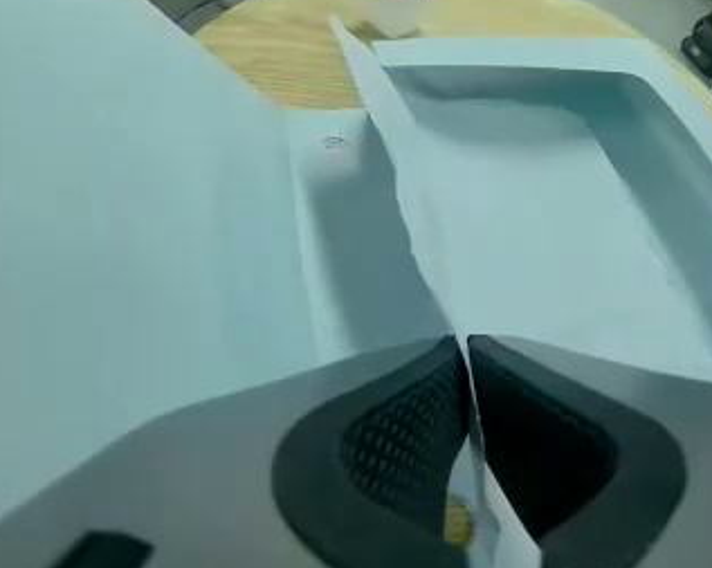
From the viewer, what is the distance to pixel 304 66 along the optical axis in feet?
0.785

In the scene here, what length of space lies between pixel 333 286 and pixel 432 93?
0.430 feet

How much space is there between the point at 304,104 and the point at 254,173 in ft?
0.300

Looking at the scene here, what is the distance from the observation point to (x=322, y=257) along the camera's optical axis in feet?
0.619

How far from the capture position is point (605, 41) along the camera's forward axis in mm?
160

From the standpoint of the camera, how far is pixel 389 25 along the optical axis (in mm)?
231

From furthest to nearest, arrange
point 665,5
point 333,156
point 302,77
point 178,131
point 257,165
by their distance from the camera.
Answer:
point 665,5
point 302,77
point 333,156
point 257,165
point 178,131

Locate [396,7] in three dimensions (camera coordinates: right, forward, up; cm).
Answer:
(2.0, 21.1, 21.6)

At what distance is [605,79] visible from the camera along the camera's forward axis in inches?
6.30

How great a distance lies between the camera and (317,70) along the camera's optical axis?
0.237m

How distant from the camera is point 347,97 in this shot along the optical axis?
22.8 centimetres

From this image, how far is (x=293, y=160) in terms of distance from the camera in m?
0.203

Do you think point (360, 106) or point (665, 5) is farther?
point (665, 5)

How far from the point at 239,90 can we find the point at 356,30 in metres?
0.151

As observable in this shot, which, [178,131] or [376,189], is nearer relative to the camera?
[178,131]

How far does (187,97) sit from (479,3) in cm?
32.2

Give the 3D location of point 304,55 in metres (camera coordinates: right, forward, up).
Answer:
(-0.053, 0.243, 0.182)

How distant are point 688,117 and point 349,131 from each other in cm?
23.8

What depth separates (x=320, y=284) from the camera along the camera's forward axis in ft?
0.608

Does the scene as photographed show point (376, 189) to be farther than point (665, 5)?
No

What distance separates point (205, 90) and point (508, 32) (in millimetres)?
290

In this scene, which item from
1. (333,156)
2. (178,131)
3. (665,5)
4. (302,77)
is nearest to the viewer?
(178,131)

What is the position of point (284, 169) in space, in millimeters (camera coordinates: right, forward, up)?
(-44, 195, 64)
